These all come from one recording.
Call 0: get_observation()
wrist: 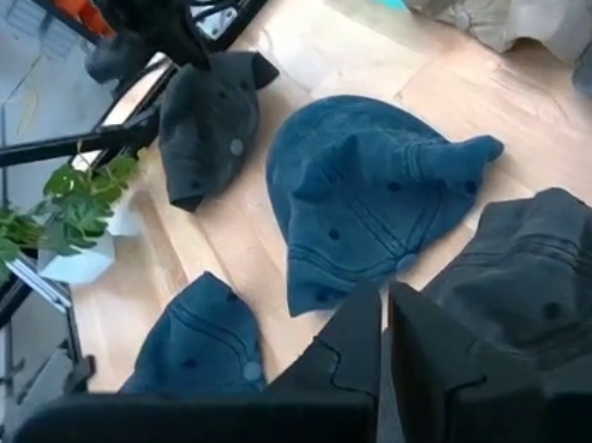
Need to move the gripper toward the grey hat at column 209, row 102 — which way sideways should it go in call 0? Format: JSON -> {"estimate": "left"}
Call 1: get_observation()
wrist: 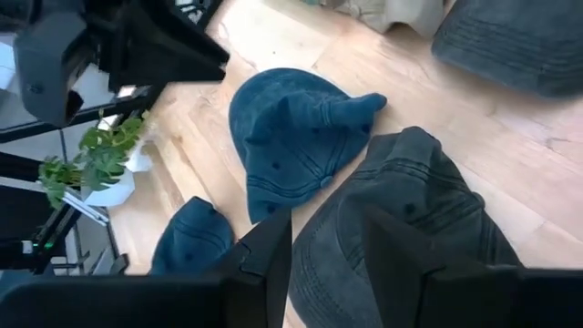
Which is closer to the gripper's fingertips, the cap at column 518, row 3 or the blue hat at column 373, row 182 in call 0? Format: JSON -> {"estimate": "blue hat"}
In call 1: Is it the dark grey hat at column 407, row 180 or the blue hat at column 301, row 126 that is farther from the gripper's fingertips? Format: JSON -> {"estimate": "blue hat"}
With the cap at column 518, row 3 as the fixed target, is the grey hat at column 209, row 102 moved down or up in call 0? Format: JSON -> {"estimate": "up"}
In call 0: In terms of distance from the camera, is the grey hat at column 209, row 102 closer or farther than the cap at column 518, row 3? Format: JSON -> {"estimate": "farther"}
